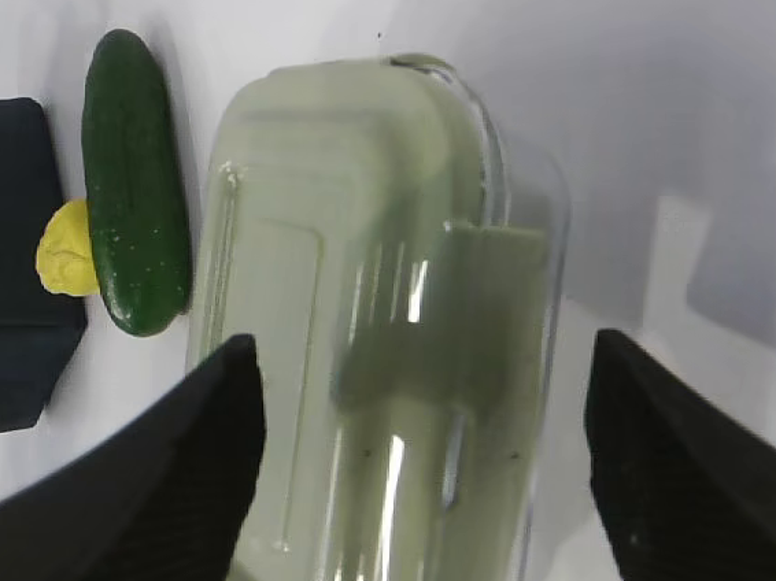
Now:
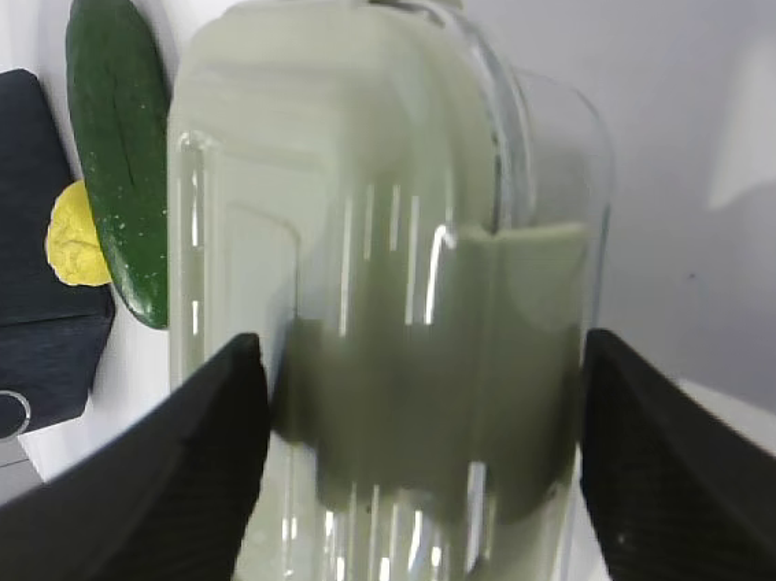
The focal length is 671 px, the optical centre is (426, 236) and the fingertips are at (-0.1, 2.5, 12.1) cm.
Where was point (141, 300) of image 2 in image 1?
[123, 307]
